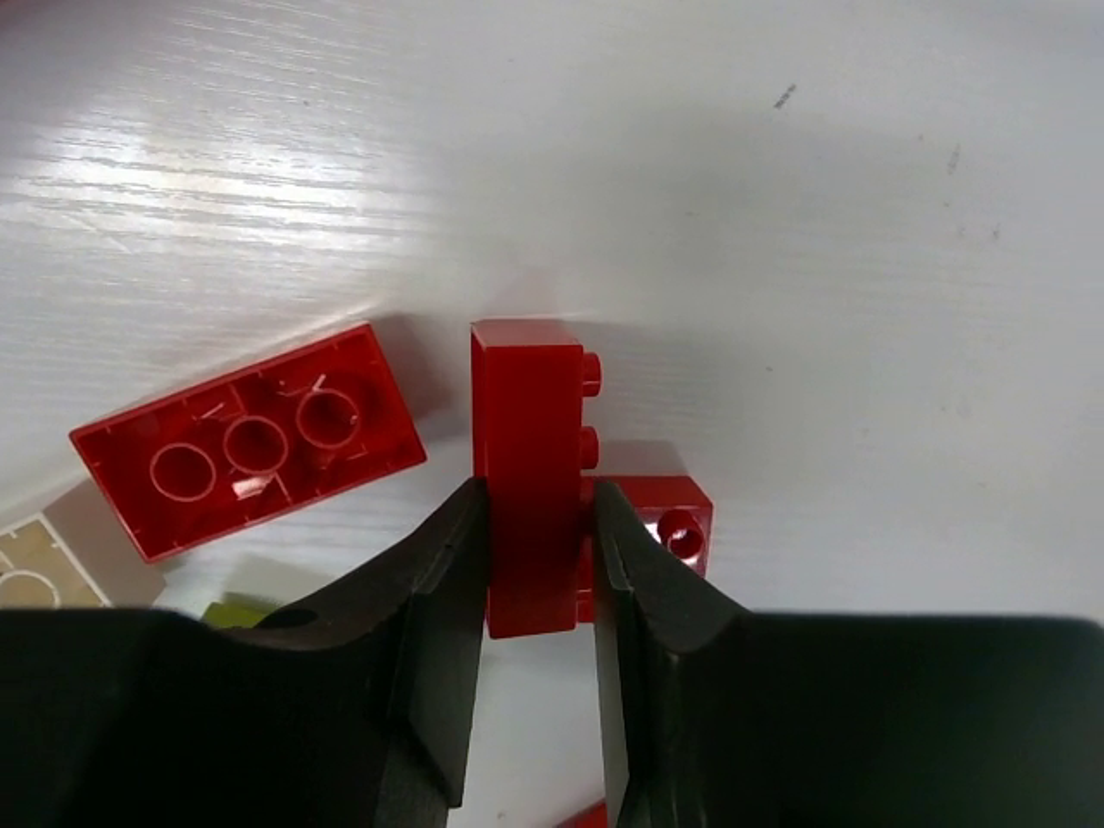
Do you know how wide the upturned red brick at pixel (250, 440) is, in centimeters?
Best guess: 3 cm.

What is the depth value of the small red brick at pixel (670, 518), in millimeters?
159 mm or so.

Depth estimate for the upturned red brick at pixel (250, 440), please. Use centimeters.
14 cm.

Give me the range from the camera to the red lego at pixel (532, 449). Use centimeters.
The depth is 13 cm.

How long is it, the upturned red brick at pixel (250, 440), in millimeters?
It comes to about 64 mm.

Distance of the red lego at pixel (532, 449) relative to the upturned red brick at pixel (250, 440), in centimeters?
Around 6 cm, point to point.

